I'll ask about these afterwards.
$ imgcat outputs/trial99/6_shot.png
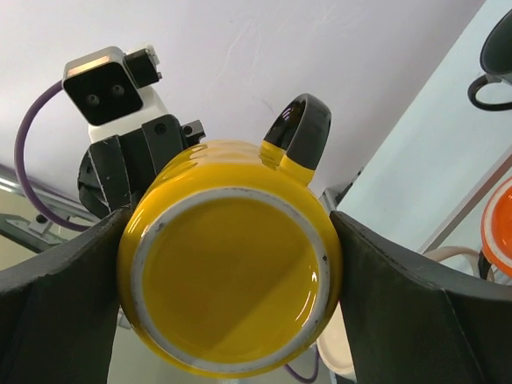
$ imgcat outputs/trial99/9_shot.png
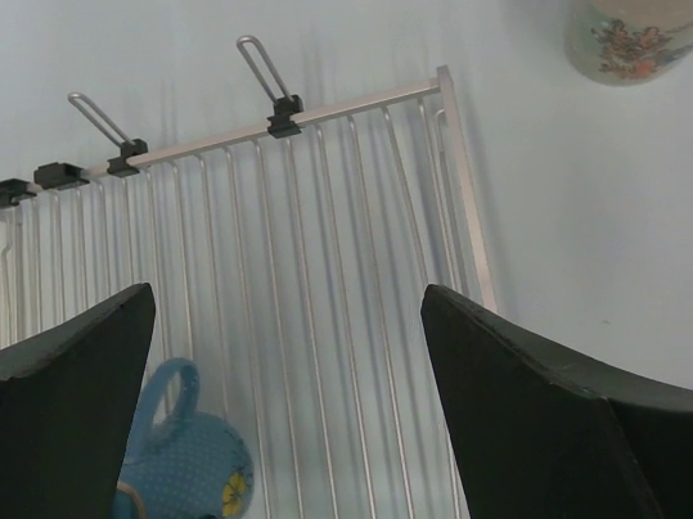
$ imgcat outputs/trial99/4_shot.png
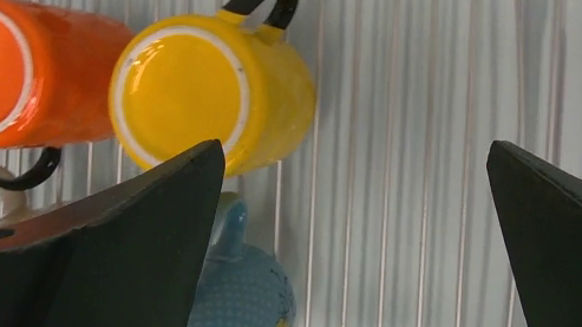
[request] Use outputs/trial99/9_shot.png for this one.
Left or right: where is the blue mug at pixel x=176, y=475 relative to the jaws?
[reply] left
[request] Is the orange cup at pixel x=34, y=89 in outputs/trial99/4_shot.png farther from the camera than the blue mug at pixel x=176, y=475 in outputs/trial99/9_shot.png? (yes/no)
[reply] no
